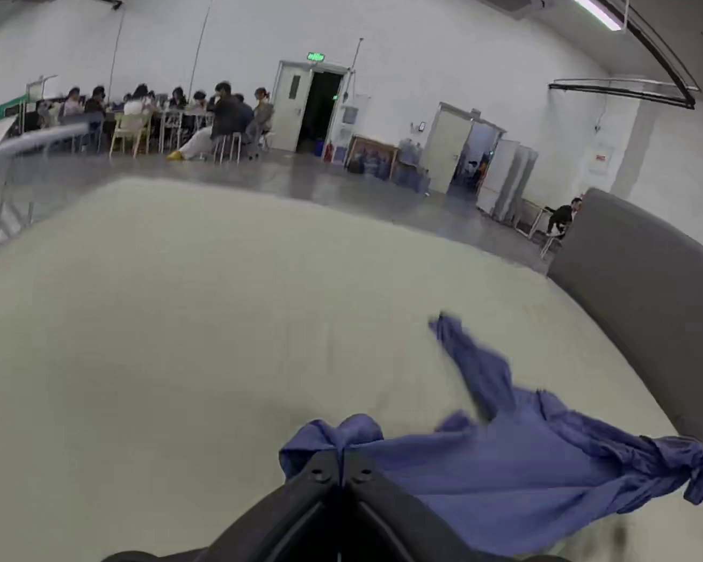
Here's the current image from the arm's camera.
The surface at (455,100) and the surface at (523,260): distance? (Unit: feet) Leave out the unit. 14.1
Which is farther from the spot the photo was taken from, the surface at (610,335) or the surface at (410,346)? surface at (610,335)
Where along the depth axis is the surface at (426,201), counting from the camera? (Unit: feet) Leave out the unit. 18.4
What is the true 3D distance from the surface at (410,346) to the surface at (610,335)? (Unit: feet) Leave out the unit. 3.1
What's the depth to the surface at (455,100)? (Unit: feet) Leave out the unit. 19.9
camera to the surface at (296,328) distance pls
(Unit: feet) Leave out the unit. 1.6
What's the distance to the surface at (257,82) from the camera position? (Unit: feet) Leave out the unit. 18.8
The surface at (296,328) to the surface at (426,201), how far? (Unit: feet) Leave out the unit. 18.3
